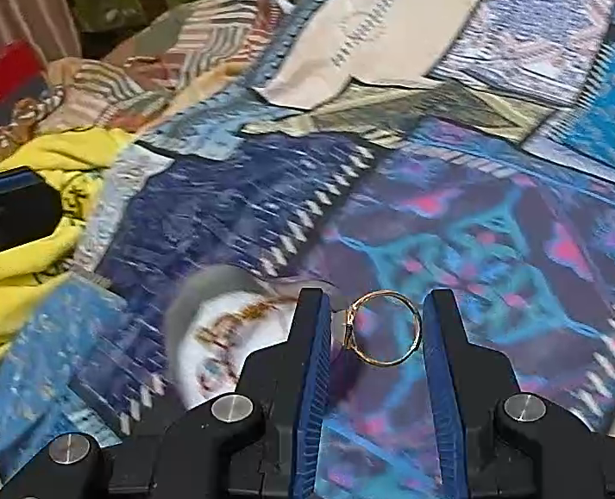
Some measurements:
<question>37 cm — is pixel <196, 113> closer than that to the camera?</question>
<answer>Nope.</answer>
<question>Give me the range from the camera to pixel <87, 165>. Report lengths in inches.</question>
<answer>Maybe 22.1 in.</answer>
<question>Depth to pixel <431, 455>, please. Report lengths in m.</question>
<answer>Roughly 0.234 m from the viewpoint.</answer>
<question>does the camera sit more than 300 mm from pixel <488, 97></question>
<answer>Yep.</answer>
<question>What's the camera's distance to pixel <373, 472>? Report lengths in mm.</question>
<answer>Somewhere near 233 mm.</answer>
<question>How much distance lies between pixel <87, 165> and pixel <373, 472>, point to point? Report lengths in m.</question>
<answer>That's roughly 0.470 m.</answer>
